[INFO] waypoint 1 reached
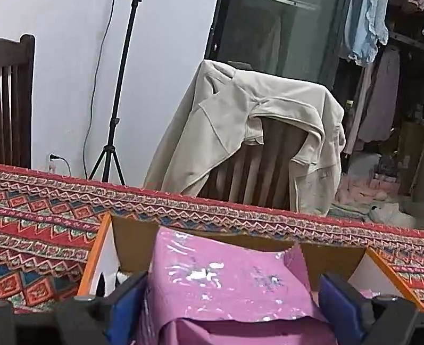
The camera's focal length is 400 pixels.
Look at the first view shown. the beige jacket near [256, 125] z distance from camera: 1.24 m.
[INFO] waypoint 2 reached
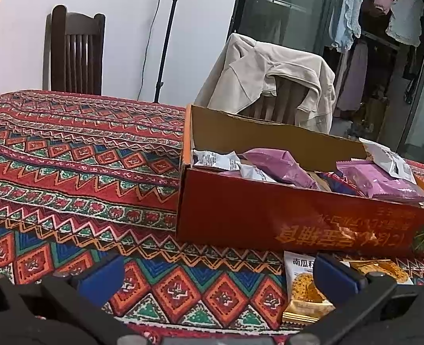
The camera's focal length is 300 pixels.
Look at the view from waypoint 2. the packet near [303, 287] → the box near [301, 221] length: 0.06 m.
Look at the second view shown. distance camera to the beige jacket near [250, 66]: 1.16 m.
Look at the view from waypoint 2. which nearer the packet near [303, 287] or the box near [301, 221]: The packet.
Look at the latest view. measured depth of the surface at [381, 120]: 3.58 m.
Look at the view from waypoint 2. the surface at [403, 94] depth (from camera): 3.17 m.
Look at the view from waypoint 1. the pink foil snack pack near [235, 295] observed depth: 0.13 m.
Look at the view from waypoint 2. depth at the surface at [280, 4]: 1.85 m.
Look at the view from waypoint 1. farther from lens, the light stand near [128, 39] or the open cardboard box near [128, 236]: The light stand.
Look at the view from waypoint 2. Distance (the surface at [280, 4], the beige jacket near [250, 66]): 1.08 m.
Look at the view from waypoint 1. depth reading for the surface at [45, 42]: 1.20 m.
